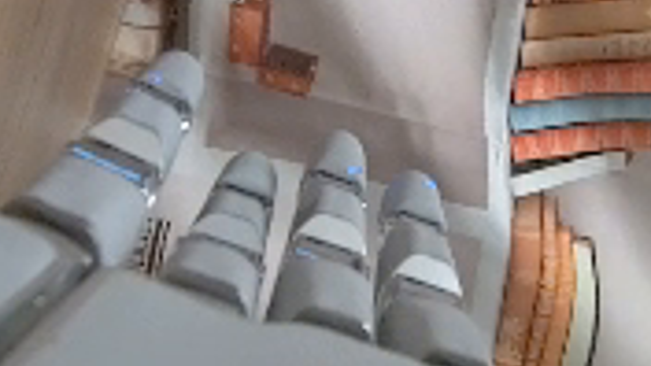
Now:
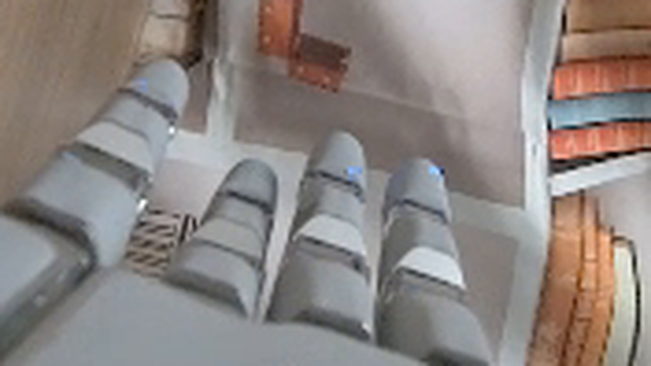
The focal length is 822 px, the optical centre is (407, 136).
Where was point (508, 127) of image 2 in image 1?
[471, 131]
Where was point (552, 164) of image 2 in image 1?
[515, 166]
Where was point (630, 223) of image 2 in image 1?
[588, 222]
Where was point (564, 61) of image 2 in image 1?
[524, 66]
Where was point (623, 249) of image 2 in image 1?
[582, 247]
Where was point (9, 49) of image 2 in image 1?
out of view
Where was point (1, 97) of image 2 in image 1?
out of view
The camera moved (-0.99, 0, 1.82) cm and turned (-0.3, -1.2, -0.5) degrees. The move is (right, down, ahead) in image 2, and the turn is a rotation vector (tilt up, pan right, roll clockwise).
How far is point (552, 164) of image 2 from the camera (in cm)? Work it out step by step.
In image 1: (515, 166)
Lens distortion: small
Without the rotation = (515, 166) rotated by (0.3, 1.2, 0.5) degrees = (532, 163)
Parallax in x = 532 - 552 = -20 px
Pixels from centre = 532 - 407 = 125 px
Depth = (focal length · move right - pixels from centre · move ahead) / parallax = (822 · (-0.99) - 125 · 1.82) / (-20) = (-813.78 - 227.5) / (-20) = -1041.28 / (-20) = 52.1 cm
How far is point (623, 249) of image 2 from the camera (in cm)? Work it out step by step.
In image 1: (582, 247)
Lens distortion: small, but non-square pixels can throw off triangulation
Depth by eye ≈ 51.8 cm
